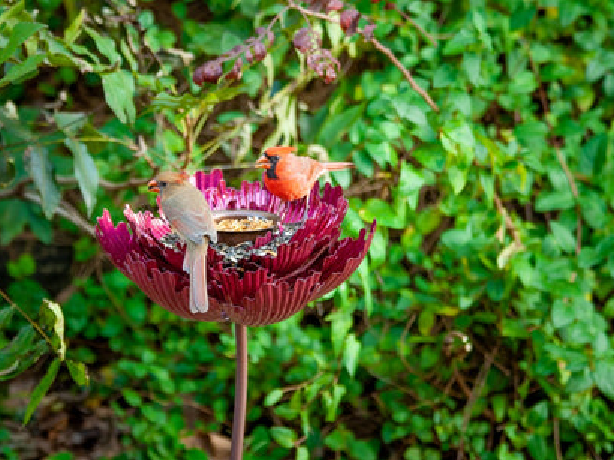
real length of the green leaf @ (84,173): 0.12m
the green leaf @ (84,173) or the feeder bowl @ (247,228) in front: The feeder bowl
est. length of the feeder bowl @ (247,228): 0.08m
